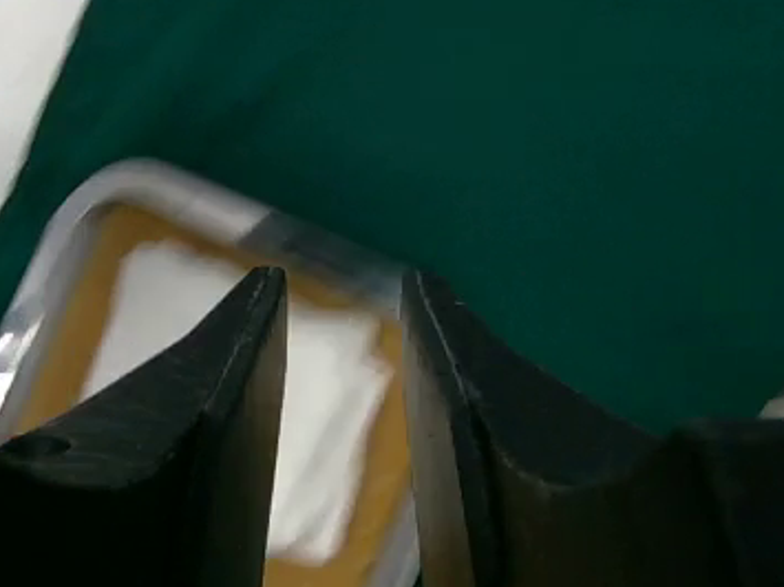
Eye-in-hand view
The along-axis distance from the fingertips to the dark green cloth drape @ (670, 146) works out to ten centimetres.
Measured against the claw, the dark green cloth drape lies right.
